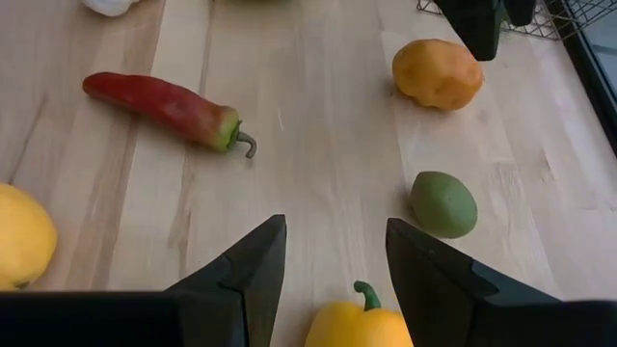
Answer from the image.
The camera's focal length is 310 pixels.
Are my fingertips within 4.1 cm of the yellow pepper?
No.
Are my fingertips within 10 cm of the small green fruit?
No.
